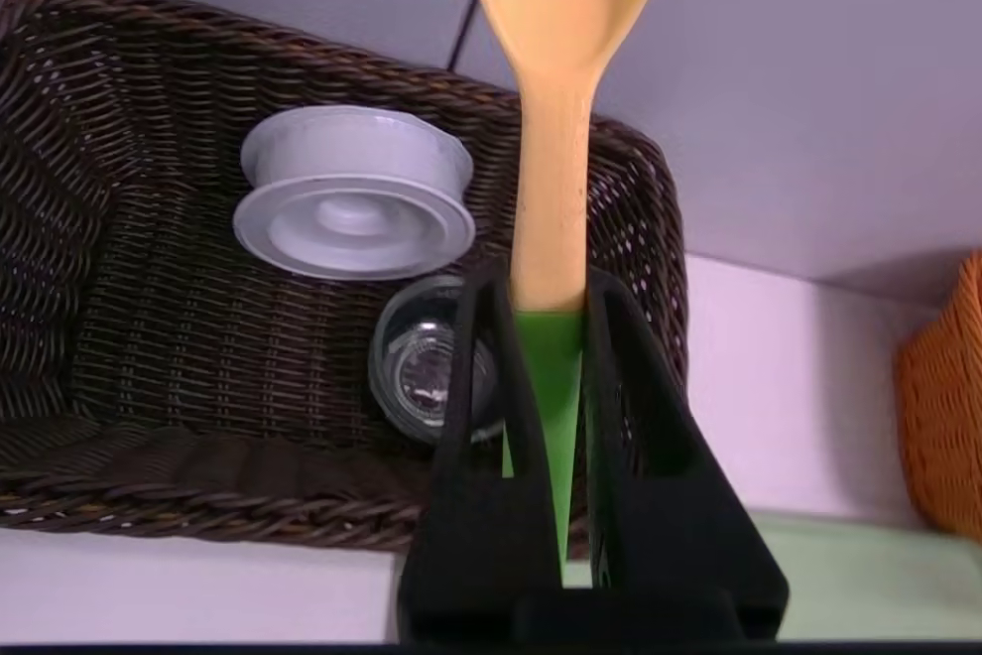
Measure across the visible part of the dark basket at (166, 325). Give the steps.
Actual size ~ 20.3 cm
Edges: (129, 533), (224, 13)
Apparent size = sqrt((224 - 129)**2 + (533 - 13)**2) = 529 px
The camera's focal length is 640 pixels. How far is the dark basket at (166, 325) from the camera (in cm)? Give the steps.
Distance from the camera = focal length * actual size / apparent size = 640 * 20.3 / 529 = 24.6 cm
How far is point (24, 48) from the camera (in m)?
0.246
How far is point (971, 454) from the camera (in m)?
0.355
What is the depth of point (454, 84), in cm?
28.9
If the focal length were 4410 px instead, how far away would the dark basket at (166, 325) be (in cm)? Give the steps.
Distance from the camera = focal length * actual size / apparent size = 4410 * 20.3 / 529 = 169.2 cm
